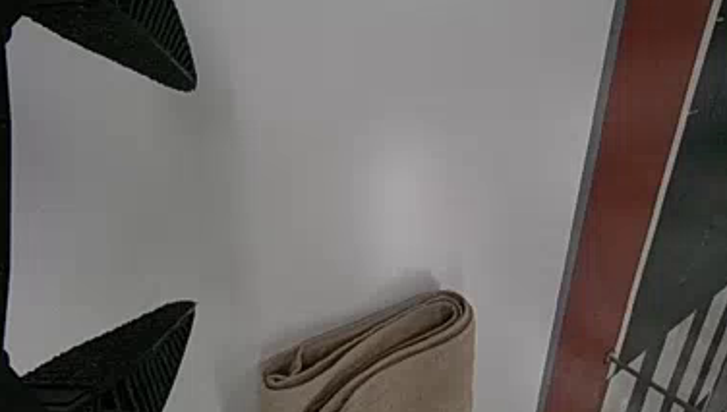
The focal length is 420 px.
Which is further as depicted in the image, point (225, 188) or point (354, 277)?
point (354, 277)

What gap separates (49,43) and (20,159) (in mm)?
59

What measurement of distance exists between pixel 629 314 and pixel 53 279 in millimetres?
3535

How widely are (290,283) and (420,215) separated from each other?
126 mm

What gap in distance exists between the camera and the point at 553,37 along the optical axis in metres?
0.38

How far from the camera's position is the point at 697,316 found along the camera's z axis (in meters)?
3.94

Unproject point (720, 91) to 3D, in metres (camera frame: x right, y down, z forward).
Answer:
(2.263, -0.724, 2.622)

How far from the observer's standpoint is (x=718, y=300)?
4.21 metres

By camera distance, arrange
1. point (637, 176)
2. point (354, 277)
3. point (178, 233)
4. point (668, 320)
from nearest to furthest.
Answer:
point (178, 233)
point (354, 277)
point (637, 176)
point (668, 320)

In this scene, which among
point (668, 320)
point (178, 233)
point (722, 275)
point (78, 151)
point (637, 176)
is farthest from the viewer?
point (722, 275)

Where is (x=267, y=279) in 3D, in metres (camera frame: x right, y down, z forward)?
(-0.069, 0.053, 0.305)

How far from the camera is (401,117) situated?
319mm

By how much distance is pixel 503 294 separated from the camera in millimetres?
486

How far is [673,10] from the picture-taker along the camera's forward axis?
201.1 cm

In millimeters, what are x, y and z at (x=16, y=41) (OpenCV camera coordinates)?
(-159, -75, 187)

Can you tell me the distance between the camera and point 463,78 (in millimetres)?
339

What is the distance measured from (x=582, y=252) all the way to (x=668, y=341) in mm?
2259

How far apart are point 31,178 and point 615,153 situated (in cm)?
244.4

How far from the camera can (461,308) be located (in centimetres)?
39.4

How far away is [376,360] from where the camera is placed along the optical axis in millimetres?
363

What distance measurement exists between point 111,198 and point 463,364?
12.95 inches

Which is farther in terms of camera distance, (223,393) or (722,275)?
(722,275)

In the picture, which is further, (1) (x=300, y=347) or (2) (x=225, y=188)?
(1) (x=300, y=347)
